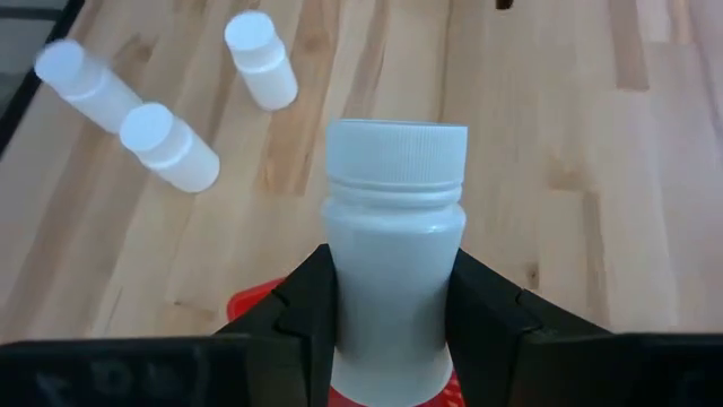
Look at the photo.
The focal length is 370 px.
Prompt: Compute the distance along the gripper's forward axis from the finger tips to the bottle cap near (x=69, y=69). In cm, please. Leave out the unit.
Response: 18.1

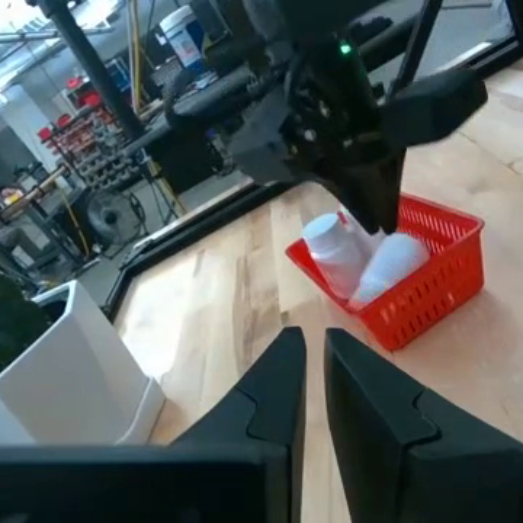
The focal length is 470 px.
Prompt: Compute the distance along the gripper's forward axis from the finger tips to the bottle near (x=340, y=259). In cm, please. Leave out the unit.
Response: 27.1

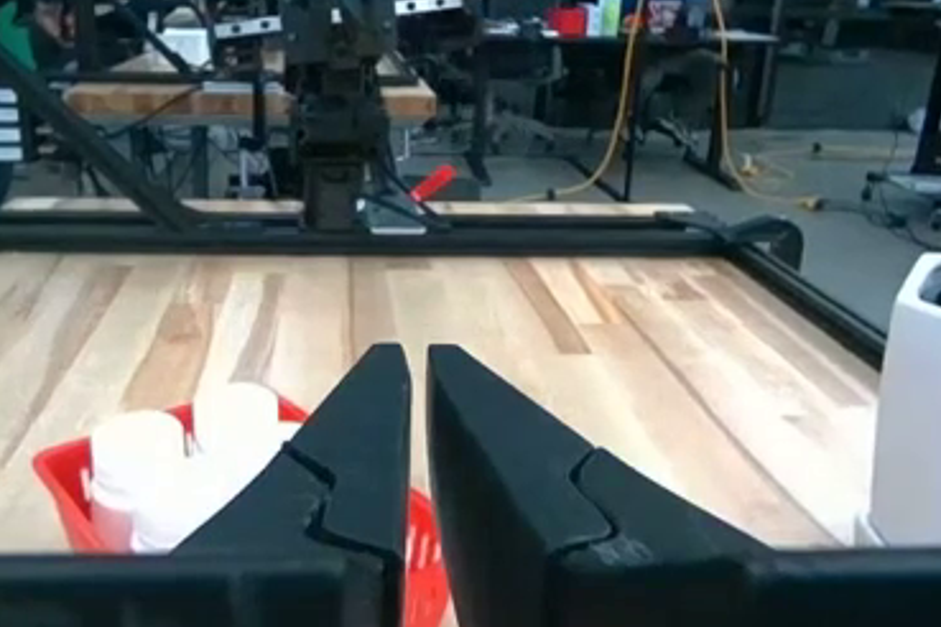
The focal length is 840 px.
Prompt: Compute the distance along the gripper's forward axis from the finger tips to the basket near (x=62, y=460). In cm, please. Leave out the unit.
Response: 19.0

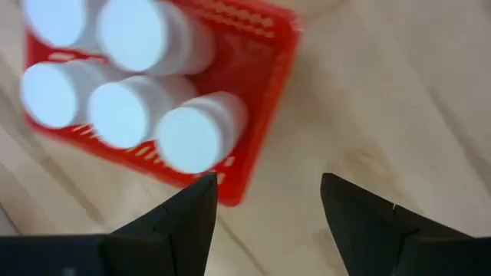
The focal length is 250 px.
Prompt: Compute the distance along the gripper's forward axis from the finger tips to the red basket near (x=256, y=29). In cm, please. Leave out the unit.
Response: 8.2

